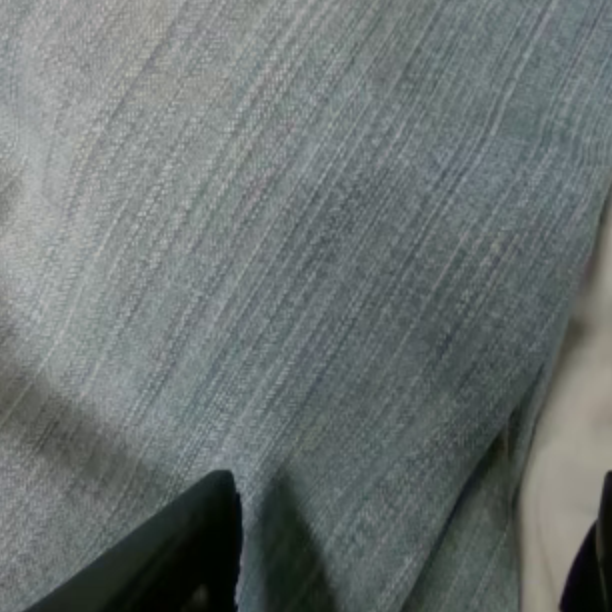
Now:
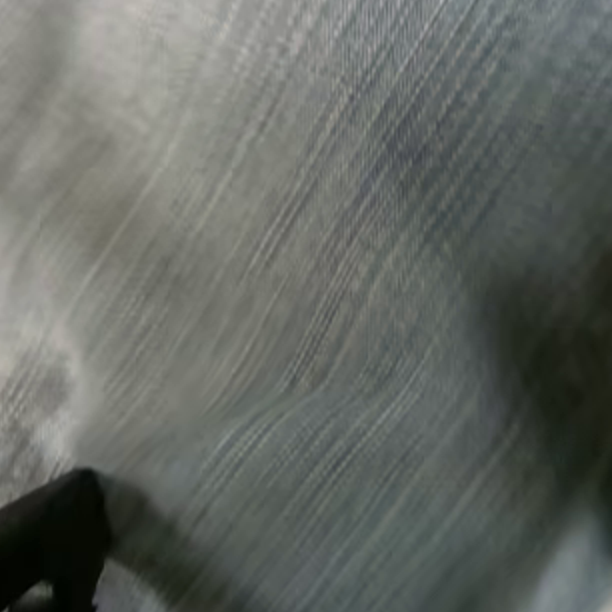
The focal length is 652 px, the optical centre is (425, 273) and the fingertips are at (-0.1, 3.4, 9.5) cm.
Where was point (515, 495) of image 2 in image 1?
out of view
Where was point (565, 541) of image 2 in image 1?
out of view
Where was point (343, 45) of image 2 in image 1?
[192, 260]
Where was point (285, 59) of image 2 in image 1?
[146, 271]
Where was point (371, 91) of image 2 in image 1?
[216, 293]
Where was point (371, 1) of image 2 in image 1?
[214, 228]
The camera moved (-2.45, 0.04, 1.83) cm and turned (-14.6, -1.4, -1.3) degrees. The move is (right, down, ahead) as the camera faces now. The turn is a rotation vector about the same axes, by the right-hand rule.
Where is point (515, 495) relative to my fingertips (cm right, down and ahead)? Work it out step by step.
Same point in image 1: out of view, so can't triangulate
Depth by eye: about 9.9 cm
Right of the camera = (x - centre x) * depth / focal length = (515 - 425) * 9.9 / 652 = 1.4 cm
Down from the camera = (y - centre y) * depth / focal length = (495 - 273) * 9.9 / 652 = 3.4 cm
Offset = (right, down, depth) - fingertips = (1.4, 3.4, 9.9) - (-0.1, 3.4, 9.5) = (1.5, 0.0, 0.4) cm
Between the fingers? yes
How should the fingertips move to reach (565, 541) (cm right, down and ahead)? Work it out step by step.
Same point in image 1: out of view, so can't triangulate
Depth by eye: about 10.3 cm
Right of the camera = (x - centre x) * depth / focal length = (565 - 425) * 10.3 / 652 = 2.2 cm
Down from the camera = (y - centre y) * depth / focal length = (541 - 273) * 10.3 / 652 = 4.2 cm
Offset = (right, down, depth) - fingertips = (2.2, 4.2, 10.3) - (-0.1, 3.4, 9.5) = (2.3, 0.8, 0.8) cm
Between the fingers? maybe
